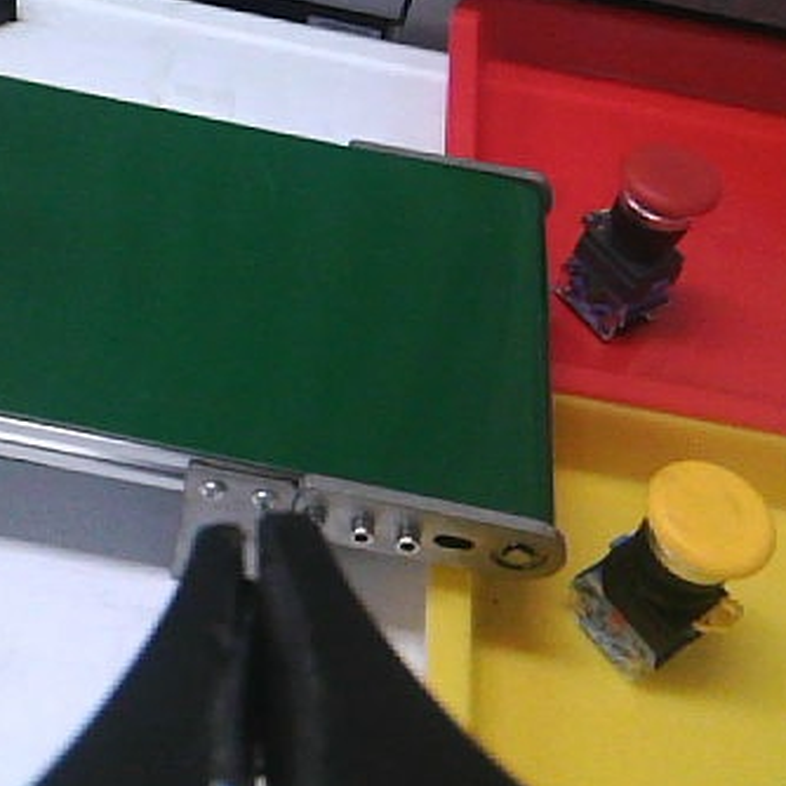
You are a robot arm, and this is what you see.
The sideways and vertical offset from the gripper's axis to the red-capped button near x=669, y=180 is 6.0 inches right and 1.6 inches down.
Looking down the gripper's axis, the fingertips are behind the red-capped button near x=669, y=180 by 12.8 inches.
